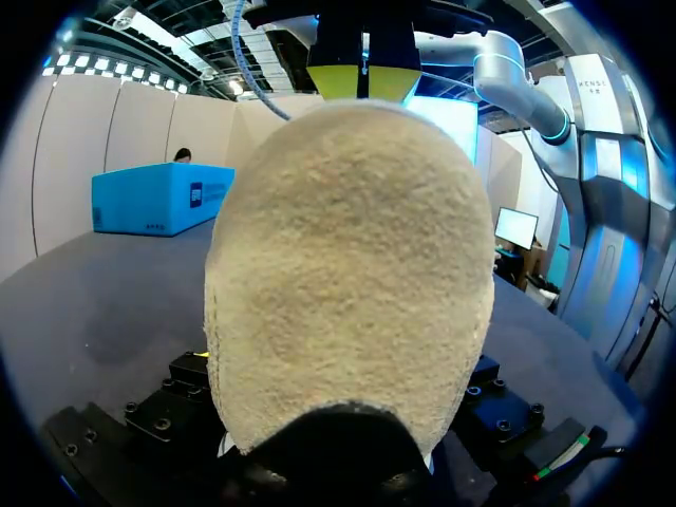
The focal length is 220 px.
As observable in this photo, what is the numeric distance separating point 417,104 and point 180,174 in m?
1.954

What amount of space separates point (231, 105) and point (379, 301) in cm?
314.8

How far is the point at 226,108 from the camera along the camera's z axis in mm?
2073

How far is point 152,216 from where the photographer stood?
1.041 feet

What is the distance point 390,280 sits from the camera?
0.144 feet

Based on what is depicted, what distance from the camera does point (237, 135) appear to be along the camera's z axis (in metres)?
2.266

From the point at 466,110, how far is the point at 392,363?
82.86 inches

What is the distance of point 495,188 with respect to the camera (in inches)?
79.23

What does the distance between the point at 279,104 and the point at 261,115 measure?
0.259 meters

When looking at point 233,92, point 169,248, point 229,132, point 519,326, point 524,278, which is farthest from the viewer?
point 233,92

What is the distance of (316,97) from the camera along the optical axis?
1.994 meters

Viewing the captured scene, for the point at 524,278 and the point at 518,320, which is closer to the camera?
the point at 518,320

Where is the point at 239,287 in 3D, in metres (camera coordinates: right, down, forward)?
(-0.021, 0.006, 0.046)

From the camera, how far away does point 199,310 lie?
16.4cm

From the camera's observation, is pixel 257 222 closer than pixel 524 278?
Yes

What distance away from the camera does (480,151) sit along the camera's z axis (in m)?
1.841

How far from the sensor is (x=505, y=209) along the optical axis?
79.81 inches

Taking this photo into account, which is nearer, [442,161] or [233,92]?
[442,161]

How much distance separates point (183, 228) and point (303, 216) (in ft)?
1.498

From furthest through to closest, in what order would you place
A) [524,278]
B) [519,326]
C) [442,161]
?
[524,278] > [519,326] > [442,161]

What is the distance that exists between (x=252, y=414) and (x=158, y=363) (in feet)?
0.369

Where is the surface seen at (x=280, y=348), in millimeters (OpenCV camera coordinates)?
(-12, 19, 44)

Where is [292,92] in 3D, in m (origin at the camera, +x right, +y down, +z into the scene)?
(-1.048, -3.923, 4.140)
